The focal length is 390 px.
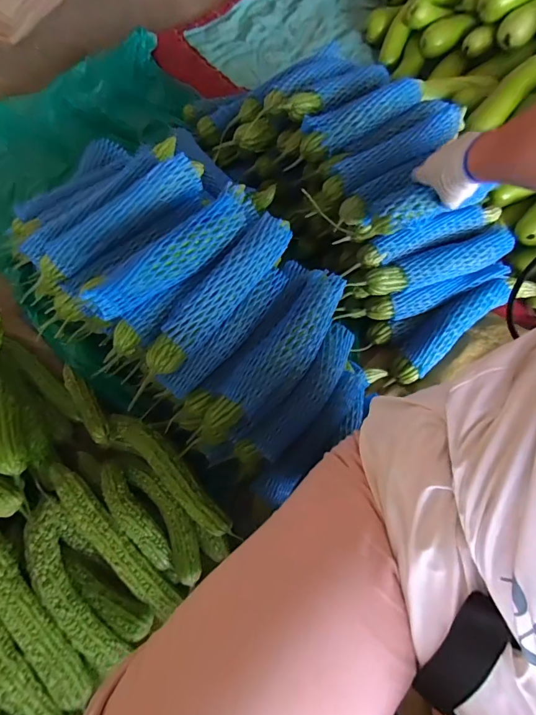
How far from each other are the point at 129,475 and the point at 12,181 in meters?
0.725

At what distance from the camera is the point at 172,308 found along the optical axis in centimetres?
50.0

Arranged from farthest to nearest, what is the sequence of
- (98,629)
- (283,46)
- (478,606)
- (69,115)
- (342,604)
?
1. (283,46)
2. (69,115)
3. (98,629)
4. (342,604)
5. (478,606)

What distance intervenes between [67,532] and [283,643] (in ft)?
1.414

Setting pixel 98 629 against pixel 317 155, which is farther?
pixel 317 155

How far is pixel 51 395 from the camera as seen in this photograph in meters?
0.683

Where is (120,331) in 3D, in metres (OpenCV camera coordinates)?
(-0.186, -0.032, 0.487)

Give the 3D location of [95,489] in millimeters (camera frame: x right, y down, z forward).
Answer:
(-273, 210, 607)

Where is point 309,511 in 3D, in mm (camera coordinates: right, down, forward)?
(38, 143, 356)

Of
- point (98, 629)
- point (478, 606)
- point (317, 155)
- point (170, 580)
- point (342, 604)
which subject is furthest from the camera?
point (317, 155)

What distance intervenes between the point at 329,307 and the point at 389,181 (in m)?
0.259

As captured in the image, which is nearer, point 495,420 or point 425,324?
point 495,420

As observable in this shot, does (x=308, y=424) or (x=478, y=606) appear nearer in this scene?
(x=478, y=606)

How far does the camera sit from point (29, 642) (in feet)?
1.521

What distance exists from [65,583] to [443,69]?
1.219m

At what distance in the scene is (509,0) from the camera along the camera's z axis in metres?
0.860

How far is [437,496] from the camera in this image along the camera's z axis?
12.02 inches

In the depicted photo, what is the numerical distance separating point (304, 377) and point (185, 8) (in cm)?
127.4

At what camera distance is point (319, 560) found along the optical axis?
0.317 m

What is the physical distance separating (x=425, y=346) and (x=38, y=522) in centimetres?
67.6

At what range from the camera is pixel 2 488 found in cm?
50.4

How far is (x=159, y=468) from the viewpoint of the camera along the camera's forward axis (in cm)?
59.7

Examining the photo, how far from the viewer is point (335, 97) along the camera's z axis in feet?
2.302
